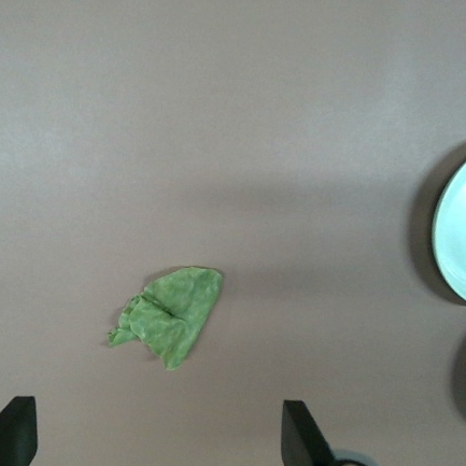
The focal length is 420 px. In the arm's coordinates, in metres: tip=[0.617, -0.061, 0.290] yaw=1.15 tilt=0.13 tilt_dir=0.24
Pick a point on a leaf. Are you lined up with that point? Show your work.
Leaf: at (167, 316)
Spot straight below the gripper: (155, 269)
Error right in the picture ≈ 0.010 m
Error up in the picture ≈ -0.050 m
Picture right, in the arm's axes = (cos(yaw), sin(yaw)) = (cos(1.15), sin(1.15)) = (0.408, 0.913)
Picture up, in the arm's axes = (-sin(yaw), cos(yaw)) = (-0.913, 0.408)
Move = error right × picture right + error up × picture up = 0.010 × (0.408, 0.913) + (-0.050) × (-0.913, 0.408) = (0.050, -0.011) m
Target = tip + move = (0.617, -0.061) + (0.050, -0.011) = (0.667, -0.072) m
Length of the move = √(0.050² + (-0.011)²) = 0.051 m
Lined up (within 0.02 m)? 0.051 ≥ 0.02, so no
